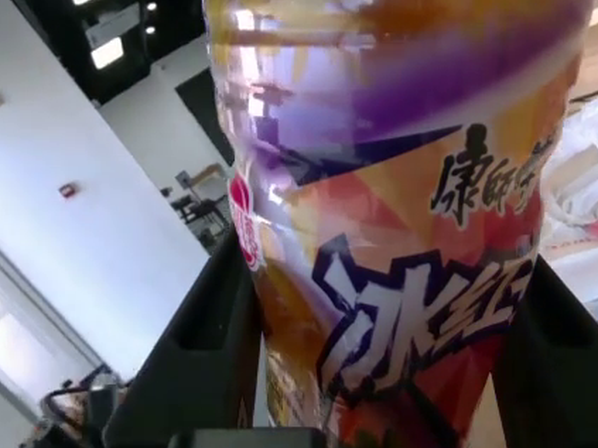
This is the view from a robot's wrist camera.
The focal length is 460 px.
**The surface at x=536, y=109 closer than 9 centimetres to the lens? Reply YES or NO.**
YES

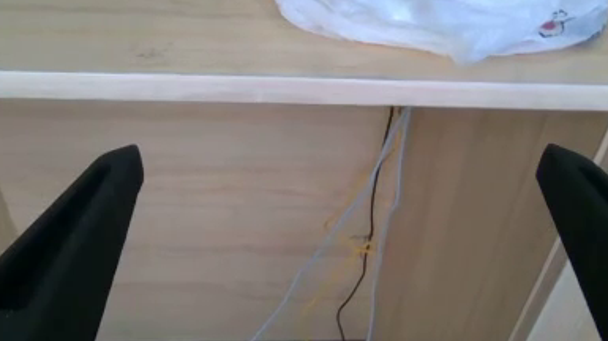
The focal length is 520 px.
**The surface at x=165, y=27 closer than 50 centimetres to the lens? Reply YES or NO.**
YES

